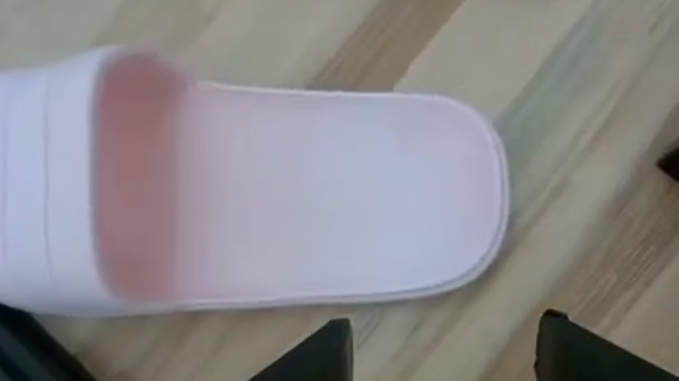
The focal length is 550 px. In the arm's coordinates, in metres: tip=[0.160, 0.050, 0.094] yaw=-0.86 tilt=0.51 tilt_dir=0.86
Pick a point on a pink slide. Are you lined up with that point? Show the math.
Pink slide: pixel (121, 188)
Where the gripper would land: (441, 335)
Offset right in the picture: about -0.109 m
Offset up in the picture: about 0.051 m
Picture right, in the arm's axes = (cos(yaw), sin(yaw)) = (cos(-0.86), sin(-0.86)) = (0.652, -0.758)
Picture up, in the arm's axes = (-sin(yaw), cos(yaw)) = (0.758, 0.652)
Move = offset right * picture right + offset up * picture up = -0.109 * (0.652, -0.758) + 0.051 * (0.758, 0.652) = (-0.032, 0.116) m
Goal = tip + move = (0.160, 0.050) + (-0.032, 0.116) = (0.128, 0.166) m
Distance to move = sqrt((-0.032)^2 + 0.116^2) = 0.120 m
Lined up (within 0.02 m)? 0.120 >= 0.02, so no
